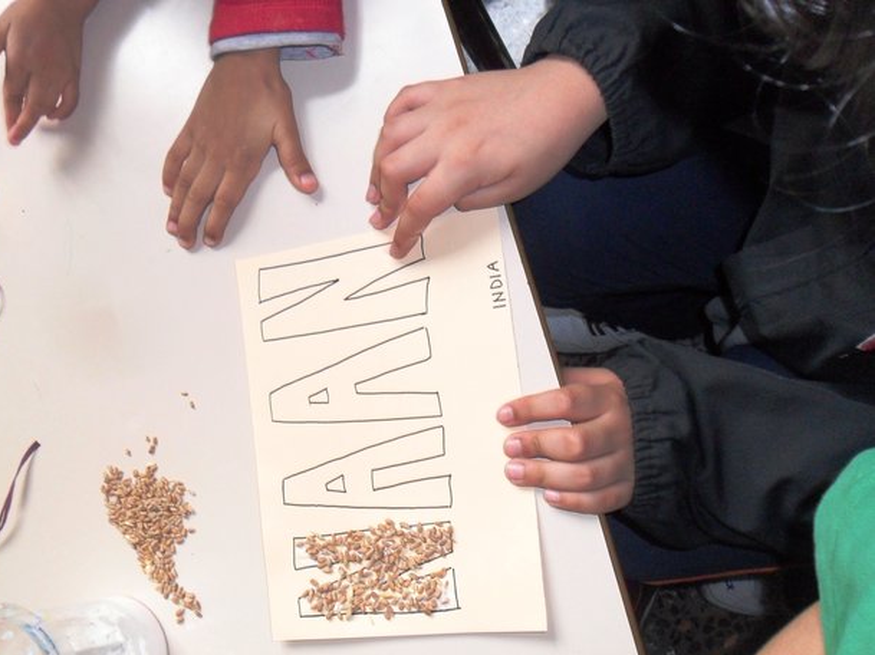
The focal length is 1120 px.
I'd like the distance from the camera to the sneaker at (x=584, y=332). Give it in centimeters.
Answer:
Looks like 81.2 centimeters.
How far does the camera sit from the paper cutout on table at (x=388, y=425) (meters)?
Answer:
Roughly 0.573 meters from the viewpoint.
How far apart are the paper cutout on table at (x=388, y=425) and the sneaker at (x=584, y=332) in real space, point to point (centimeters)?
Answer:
That's roughly 29.1 centimeters.
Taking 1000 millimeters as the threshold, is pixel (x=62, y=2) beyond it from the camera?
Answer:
Nope.
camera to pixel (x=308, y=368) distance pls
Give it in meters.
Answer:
About 0.588 meters from the camera.
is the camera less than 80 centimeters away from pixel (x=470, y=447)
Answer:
Yep.
